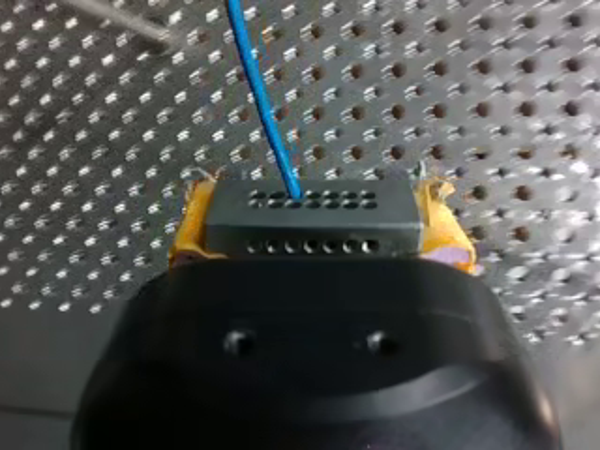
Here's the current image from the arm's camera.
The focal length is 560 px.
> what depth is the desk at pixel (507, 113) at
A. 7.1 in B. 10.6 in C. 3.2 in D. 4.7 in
B
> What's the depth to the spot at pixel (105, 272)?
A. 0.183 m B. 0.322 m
B
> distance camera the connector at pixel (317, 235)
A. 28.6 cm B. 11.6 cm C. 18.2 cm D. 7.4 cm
B
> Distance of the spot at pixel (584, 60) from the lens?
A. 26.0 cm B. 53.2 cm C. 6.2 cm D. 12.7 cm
A
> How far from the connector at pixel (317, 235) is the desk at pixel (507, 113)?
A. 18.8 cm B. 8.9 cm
A
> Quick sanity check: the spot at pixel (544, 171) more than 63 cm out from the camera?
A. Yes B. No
B
